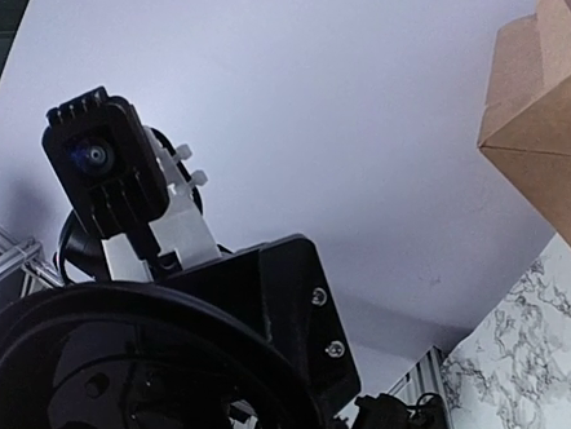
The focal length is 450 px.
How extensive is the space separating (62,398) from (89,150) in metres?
0.096

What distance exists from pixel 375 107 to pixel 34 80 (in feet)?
1.900

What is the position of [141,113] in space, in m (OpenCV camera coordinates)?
(-0.229, -0.160, 0.671)

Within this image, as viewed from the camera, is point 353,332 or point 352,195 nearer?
point 352,195

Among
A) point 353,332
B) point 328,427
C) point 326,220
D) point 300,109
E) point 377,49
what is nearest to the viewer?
point 328,427

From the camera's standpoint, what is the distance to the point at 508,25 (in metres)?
0.495

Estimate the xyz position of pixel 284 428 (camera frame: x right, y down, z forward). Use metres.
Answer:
(0.000, 0.043, 0.083)

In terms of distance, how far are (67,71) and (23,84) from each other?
0.342ft

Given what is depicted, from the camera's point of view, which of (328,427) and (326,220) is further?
(326,220)

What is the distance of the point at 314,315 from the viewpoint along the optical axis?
0.166 metres

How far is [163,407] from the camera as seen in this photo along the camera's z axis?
0.306 feet

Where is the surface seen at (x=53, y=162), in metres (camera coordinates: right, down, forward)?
(-0.088, -0.020, 0.153)

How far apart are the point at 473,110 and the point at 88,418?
62.5 centimetres

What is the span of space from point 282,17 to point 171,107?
0.711 feet

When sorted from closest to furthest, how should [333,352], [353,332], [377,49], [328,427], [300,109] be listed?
[328,427]
[333,352]
[377,49]
[300,109]
[353,332]

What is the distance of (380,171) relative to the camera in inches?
25.35

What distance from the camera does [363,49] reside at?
59.1 centimetres

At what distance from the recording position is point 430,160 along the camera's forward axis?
0.627 metres

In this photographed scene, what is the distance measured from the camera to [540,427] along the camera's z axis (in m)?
0.398

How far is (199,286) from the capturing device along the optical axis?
0.167m

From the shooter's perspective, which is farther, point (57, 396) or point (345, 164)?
point (345, 164)

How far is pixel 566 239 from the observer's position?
1.087ft

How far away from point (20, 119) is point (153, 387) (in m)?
0.789
